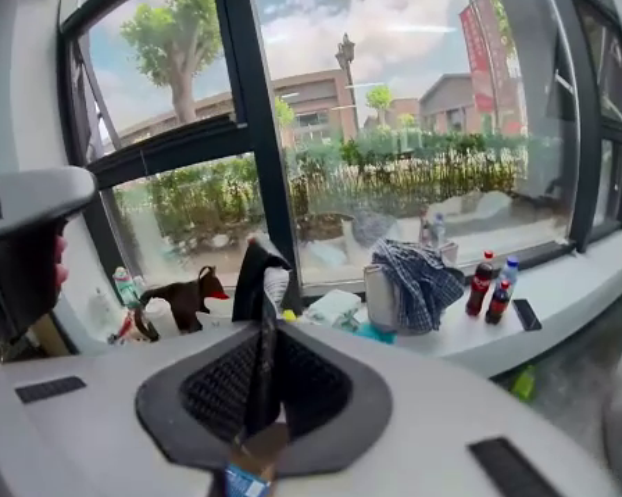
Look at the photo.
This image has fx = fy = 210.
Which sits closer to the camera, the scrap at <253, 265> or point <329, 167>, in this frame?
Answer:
The scrap at <253, 265>
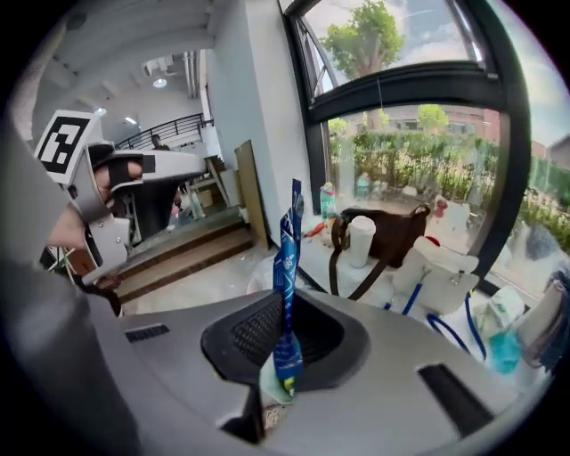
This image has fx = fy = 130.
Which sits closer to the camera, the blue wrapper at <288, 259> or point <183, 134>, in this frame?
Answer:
The blue wrapper at <288, 259>
